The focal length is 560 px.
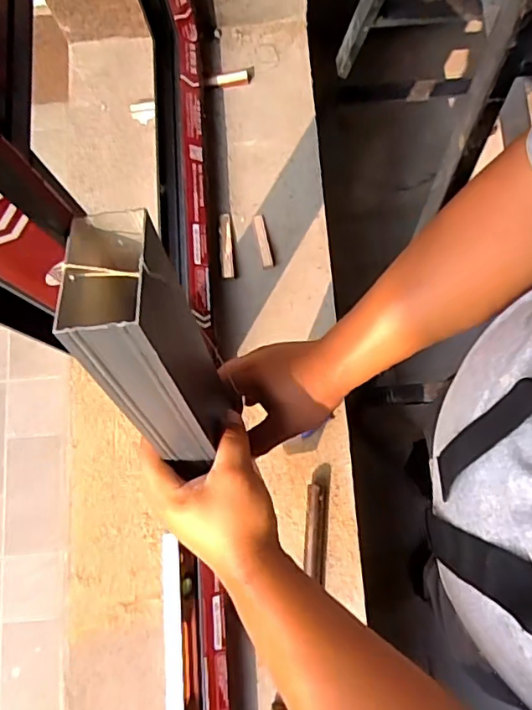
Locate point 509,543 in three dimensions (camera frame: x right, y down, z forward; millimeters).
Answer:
(147, 113, 336)

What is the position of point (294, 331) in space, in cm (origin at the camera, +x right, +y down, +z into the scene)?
(4.8, -4.1, 91.4)

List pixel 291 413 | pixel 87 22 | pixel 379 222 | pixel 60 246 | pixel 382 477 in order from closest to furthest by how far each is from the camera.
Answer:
pixel 60 246 < pixel 291 413 < pixel 87 22 < pixel 382 477 < pixel 379 222

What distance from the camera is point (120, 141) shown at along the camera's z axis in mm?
1010

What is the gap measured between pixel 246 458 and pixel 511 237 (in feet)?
0.893

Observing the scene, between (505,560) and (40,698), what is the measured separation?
6.534ft

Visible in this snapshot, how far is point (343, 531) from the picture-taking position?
860 millimetres

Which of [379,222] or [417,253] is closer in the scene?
[417,253]

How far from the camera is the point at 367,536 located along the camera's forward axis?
1407 mm

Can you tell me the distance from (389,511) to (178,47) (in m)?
1.138

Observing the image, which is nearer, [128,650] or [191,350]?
[191,350]

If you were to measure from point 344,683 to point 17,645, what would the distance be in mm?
1893

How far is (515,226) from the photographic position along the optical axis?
429 millimetres

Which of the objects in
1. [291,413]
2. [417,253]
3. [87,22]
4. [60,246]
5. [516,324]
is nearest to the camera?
[60,246]

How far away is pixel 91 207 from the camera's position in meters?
1.003

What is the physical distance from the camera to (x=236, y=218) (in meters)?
0.957

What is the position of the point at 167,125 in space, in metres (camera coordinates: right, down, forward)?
(-0.166, -0.391, 0.932)

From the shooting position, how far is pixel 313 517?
0.855 m

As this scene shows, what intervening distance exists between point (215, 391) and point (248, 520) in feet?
0.516

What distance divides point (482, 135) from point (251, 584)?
45.0cm

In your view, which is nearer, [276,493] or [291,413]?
[291,413]

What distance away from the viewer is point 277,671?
0.359 m

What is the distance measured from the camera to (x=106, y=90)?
102.2 cm
